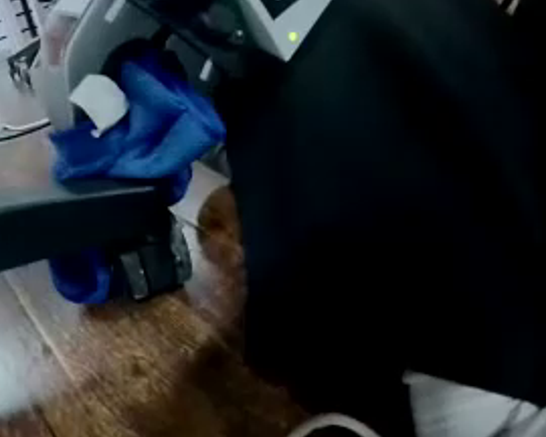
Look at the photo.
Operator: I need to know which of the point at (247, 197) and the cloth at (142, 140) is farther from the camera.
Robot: The point at (247, 197) is farther.
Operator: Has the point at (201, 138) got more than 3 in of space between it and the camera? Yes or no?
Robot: Yes
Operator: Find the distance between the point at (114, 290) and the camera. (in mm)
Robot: Roughly 176 mm.
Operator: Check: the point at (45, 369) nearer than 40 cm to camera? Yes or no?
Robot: Yes
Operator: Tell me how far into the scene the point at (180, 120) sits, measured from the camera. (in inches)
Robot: Maybe 6.0 in.
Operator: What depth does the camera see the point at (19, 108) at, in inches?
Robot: 24.1 in from the camera.
